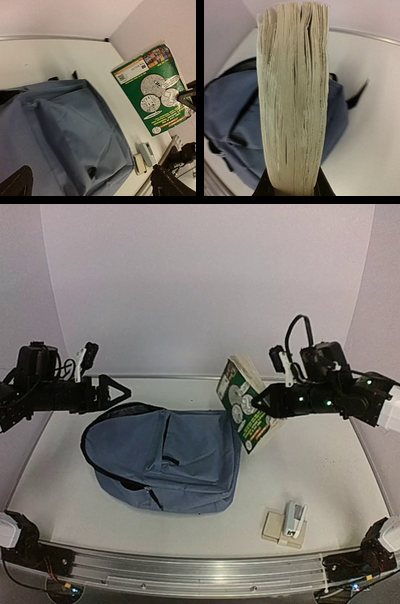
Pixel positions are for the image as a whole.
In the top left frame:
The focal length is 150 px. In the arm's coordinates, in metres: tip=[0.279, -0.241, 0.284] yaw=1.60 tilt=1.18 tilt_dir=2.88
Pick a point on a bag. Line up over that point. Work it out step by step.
Bag: at (46, 137)
Where the gripper would land: (26, 182)
Error right in the picture ≈ 0.011 m
Error up in the picture ≈ 0.092 m
Picture right, in the arm's axes = (cos(yaw), sin(yaw)) = (cos(1.60), sin(1.60)) = (-0.029, 1.000)
Picture up, in the arm's axes = (-sin(yaw), cos(yaw)) = (-1.000, -0.029)
Move = error right · picture right + error up · picture up = 0.011 · (-0.029, 1.000) + 0.092 · (-1.000, -0.029) = (-0.092, 0.008) m
New position = tip + move = (0.279, -0.241) + (-0.092, 0.008) = (0.187, -0.233) m
Distance to move = √((-0.092)² + 0.008²) = 0.092 m
Already lined up (within 0.02 m)? 0.092 ≥ 0.02, so no
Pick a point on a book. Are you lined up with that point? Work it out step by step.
Book: at (155, 87)
Where the gripper would land: (26, 182)
Error right in the picture ≈ 0.171 m
Error up in the picture ≈ 0.181 m
Picture right, in the arm's axes = (cos(yaw), sin(yaw)) = (cos(1.60), sin(1.60)) = (-0.029, 1.000)
Picture up, in the arm's axes = (-sin(yaw), cos(yaw)) = (-1.000, -0.029)
Move = error right · picture right + error up · picture up = 0.171 · (-0.029, 1.000) + 0.181 · (-1.000, -0.029) = (-0.186, 0.166) m
New position = tip + move = (0.279, -0.241) + (-0.186, 0.166) = (0.093, -0.075) m
Distance to move = √((-0.186)² + 0.166²) = 0.249 m
Lined up (within 0.02 m)? 0.249 ≥ 0.02, so no
